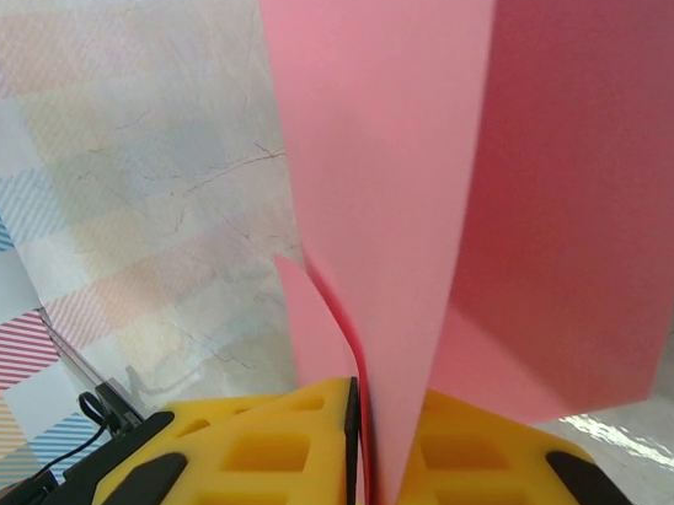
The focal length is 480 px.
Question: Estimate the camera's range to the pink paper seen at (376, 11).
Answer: 92 mm

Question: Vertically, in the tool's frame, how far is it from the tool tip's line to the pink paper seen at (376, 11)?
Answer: Up by 67 mm

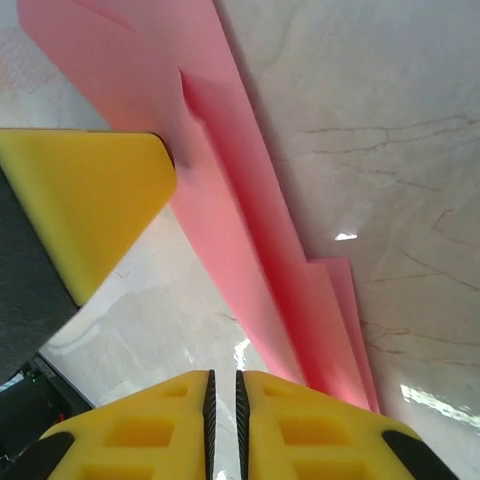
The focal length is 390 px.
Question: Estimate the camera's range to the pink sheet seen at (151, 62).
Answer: 109 mm

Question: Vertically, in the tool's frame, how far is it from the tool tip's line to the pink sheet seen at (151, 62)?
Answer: Up by 69 mm

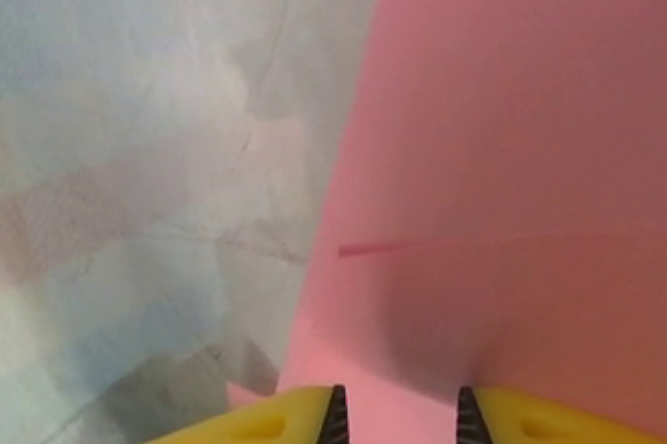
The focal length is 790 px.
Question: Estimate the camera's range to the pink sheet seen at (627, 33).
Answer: 64 mm

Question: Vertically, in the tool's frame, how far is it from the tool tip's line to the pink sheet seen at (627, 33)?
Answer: Up by 51 mm

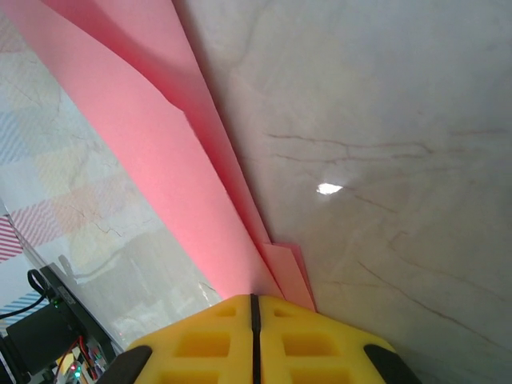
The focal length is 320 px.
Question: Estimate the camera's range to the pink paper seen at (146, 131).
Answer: 96 mm

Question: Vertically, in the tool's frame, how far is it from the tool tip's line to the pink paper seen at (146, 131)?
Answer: Up by 47 mm

